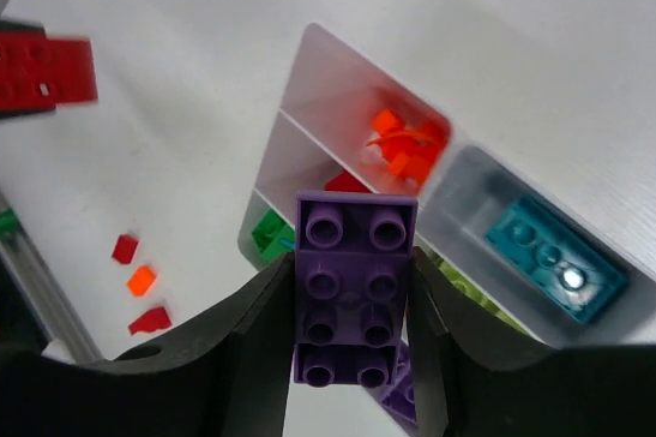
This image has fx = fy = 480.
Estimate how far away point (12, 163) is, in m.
0.515
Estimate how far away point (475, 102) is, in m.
0.325
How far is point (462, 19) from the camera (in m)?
0.333
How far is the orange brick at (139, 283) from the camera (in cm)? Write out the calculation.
Real size ≈ 2.8 cm
Edges: (132, 293), (151, 268)
Size in the image = √((151 − 132)² + (293 − 268)²) = 31 px
Distance = focal length × real size ÷ size in the image = 480 × 2.8 ÷ 31 = 43.4 cm
